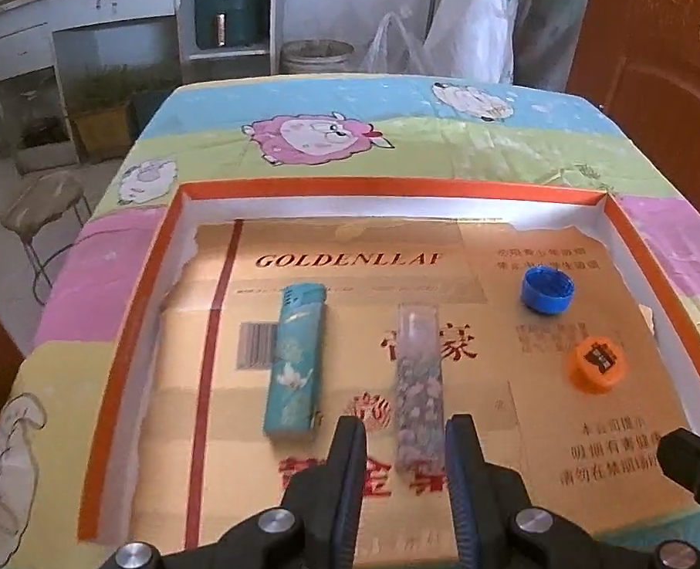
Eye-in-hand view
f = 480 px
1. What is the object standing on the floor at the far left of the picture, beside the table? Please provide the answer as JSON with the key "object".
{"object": "stool"}
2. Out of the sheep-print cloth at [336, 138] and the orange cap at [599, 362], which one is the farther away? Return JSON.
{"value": "sheep-print cloth"}
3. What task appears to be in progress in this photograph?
The gripper appears to be reaching into the shallow tray to pick up one of the small items lying there.
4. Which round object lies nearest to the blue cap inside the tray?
An orange cap with a dark mark on its top lies nearest to the blue cap.
